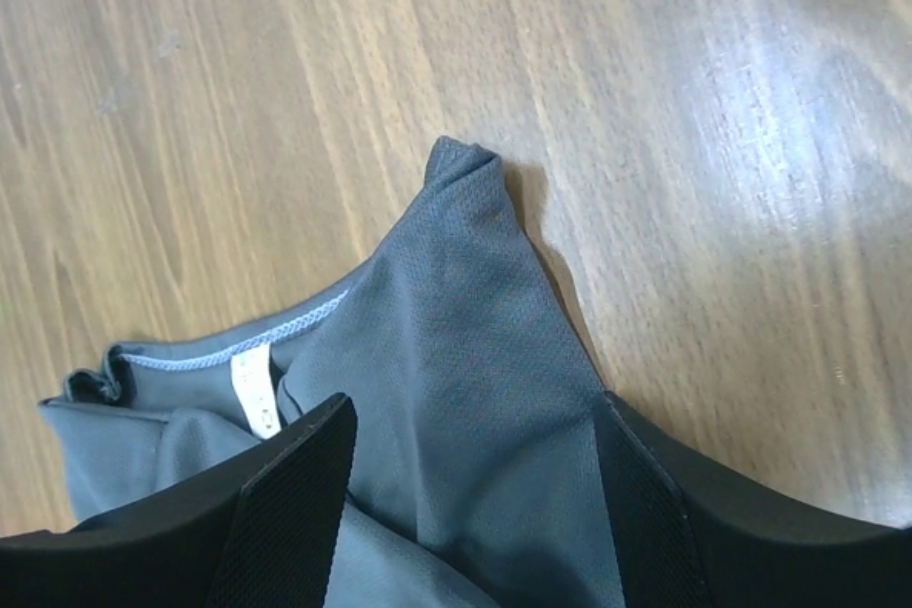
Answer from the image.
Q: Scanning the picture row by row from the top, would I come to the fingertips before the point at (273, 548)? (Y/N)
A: Y
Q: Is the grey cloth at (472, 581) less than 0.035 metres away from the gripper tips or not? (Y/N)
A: N
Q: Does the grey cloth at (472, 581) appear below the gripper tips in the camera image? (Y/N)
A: Y
